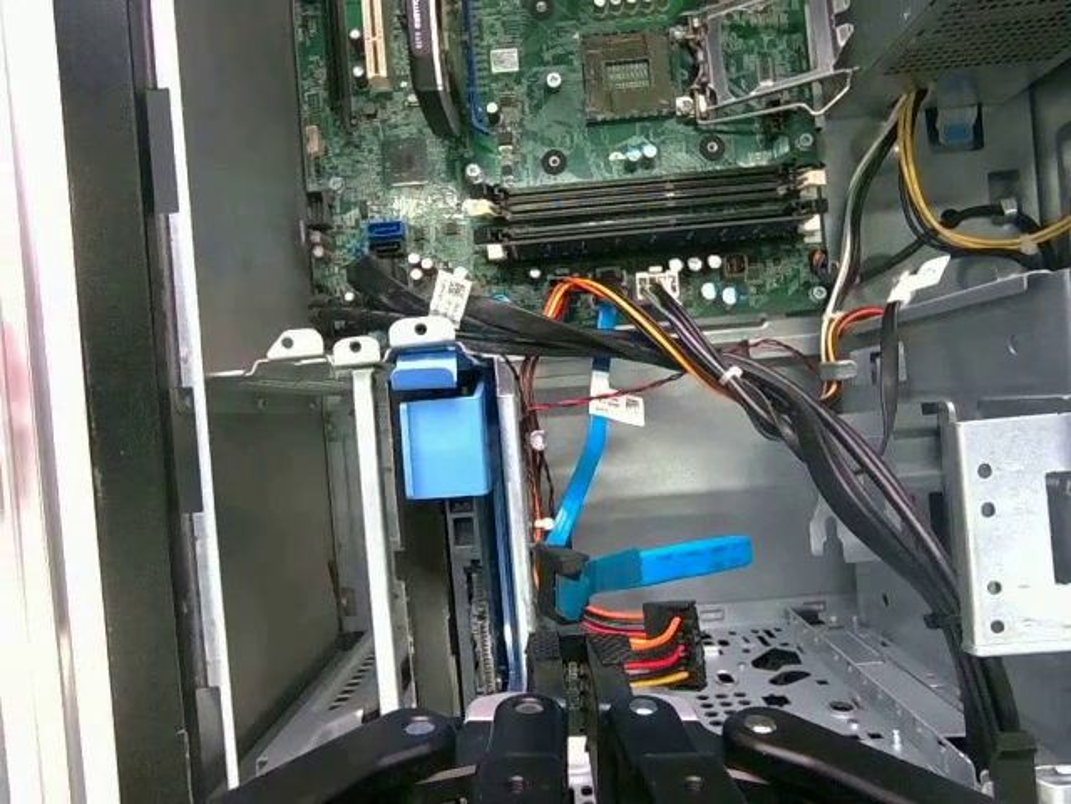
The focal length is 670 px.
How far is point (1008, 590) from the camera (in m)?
0.167
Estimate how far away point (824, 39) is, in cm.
28.7
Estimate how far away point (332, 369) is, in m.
0.191
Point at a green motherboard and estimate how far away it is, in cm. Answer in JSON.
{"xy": [571, 84], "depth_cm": 31.5}
